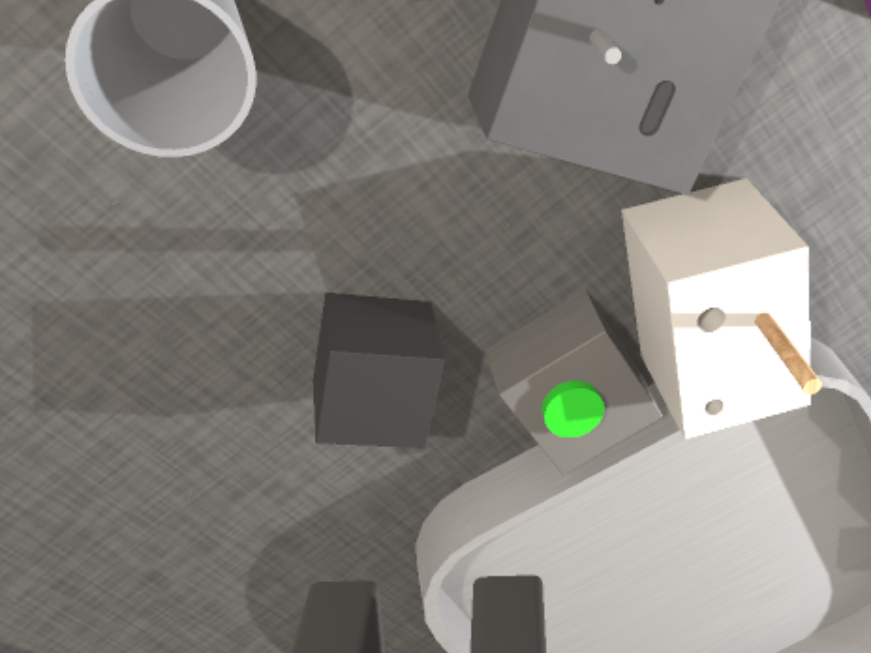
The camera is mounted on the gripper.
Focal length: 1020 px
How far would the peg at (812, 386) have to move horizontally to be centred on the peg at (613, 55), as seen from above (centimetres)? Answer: 15.8
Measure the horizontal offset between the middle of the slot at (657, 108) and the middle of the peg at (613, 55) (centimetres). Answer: 4.3
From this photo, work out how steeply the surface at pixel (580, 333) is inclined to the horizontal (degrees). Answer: 89
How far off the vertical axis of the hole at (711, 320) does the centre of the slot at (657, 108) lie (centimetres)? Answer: 10.3
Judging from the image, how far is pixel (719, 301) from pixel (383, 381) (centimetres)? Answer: 16.4
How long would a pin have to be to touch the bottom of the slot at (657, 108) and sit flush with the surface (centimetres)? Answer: 0.4
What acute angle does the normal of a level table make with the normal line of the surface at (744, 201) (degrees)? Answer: 90
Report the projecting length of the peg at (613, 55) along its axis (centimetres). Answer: 2.4
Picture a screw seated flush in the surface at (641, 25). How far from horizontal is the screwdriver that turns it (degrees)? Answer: 90
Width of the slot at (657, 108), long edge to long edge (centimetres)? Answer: 1.0
